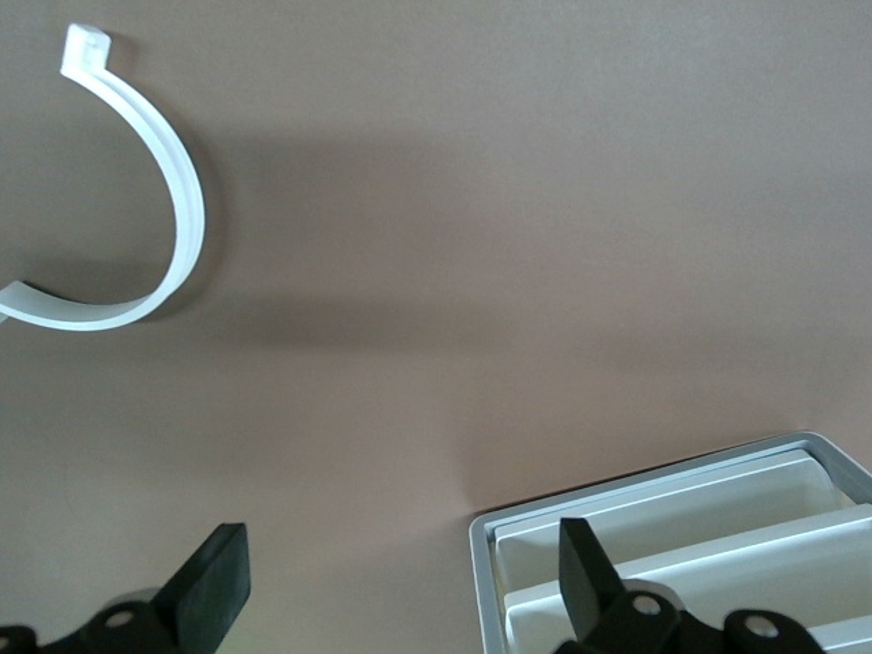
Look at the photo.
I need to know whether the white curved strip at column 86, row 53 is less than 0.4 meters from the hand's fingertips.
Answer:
yep
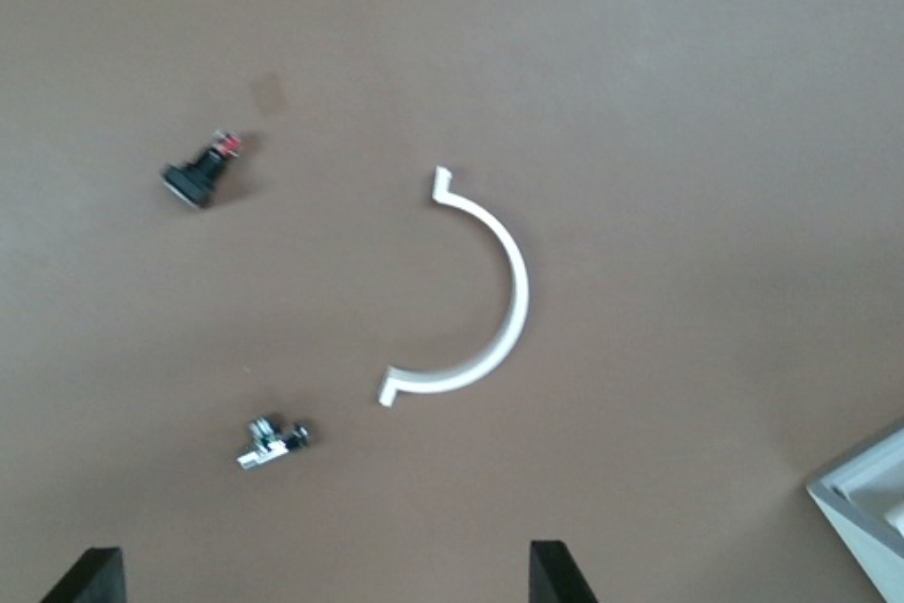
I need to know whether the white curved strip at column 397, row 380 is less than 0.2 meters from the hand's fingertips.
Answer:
nope
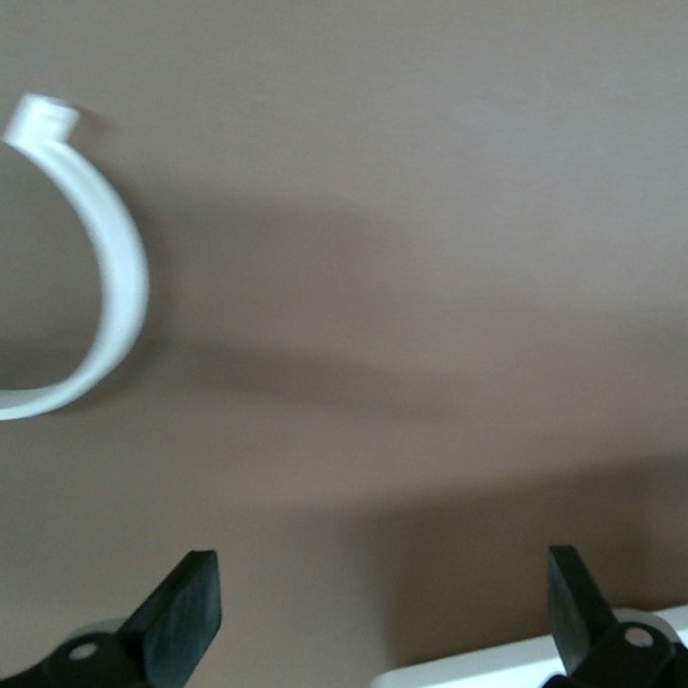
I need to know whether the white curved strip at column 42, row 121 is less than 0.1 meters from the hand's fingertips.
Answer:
nope
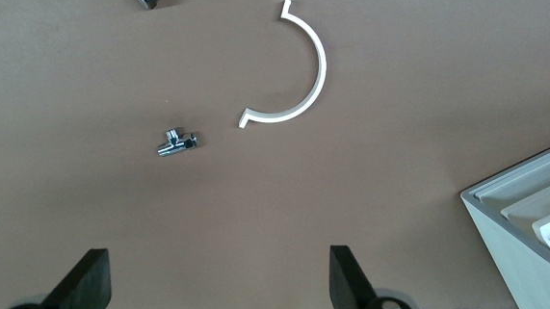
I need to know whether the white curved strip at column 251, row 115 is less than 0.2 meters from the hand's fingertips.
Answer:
nope
